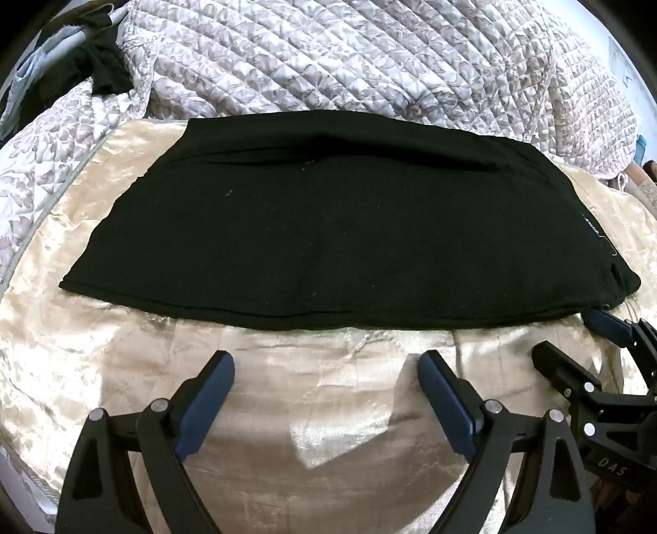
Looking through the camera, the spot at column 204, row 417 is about 3 in away.
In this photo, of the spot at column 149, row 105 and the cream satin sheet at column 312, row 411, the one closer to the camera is the cream satin sheet at column 312, row 411.
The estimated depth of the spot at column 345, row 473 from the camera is 3 in.
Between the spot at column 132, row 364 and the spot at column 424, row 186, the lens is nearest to the spot at column 132, row 364.
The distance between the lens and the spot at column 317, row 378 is 4 in.
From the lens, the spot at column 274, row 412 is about 4 in away.
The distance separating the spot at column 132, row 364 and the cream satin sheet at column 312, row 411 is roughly 4 in.
